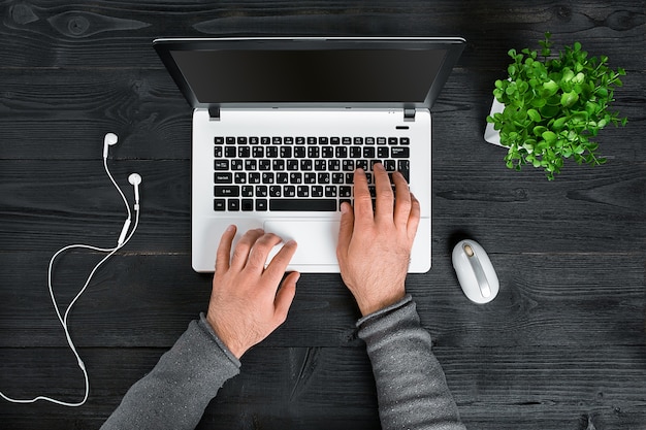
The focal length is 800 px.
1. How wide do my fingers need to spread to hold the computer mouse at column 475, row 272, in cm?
About 5.3 cm.
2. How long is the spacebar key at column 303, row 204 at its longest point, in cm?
About 9.5 cm.
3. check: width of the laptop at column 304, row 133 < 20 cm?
No.
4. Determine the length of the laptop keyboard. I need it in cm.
About 28.0 cm.
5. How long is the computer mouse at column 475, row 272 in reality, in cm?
About 9.4 cm.
